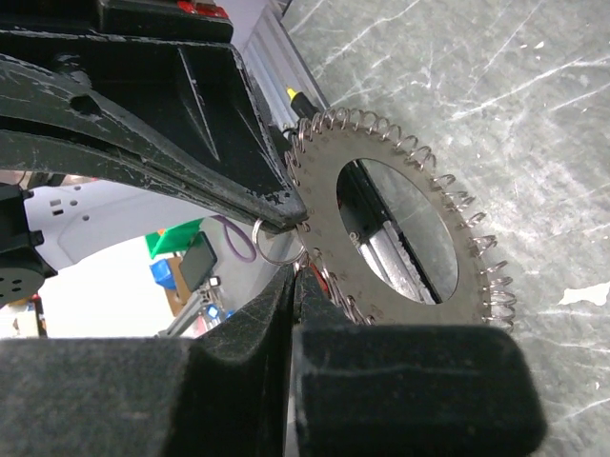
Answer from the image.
the surface at (398, 112) distance from viewpoint: 17 inches
deeper of the surface at (244, 41) and the surface at (115, 283): the surface at (115, 283)
closer to camera (the surface at (141, 267) vs the surface at (519, 304)): the surface at (519, 304)
